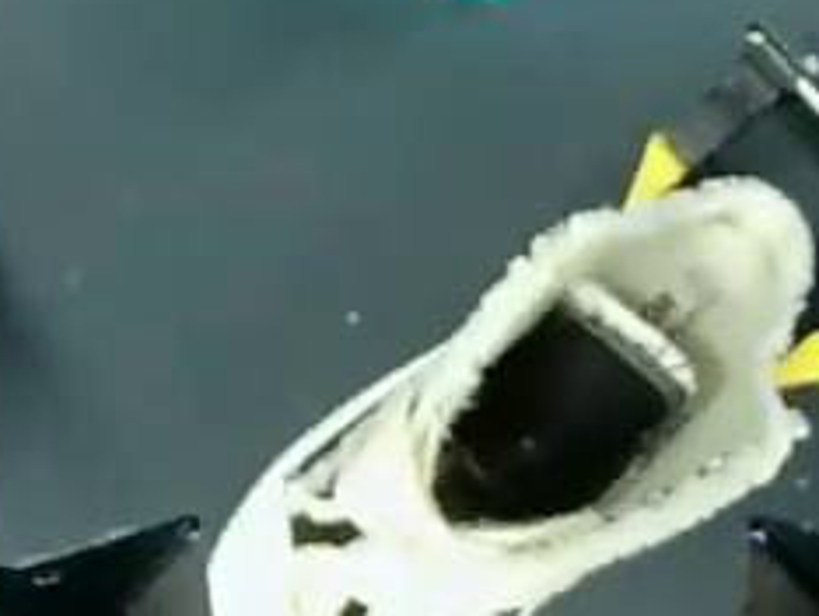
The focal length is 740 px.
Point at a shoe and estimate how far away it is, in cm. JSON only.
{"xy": [603, 411], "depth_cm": 21.1}
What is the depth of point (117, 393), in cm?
27.6
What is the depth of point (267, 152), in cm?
32.8
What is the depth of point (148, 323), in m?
0.290
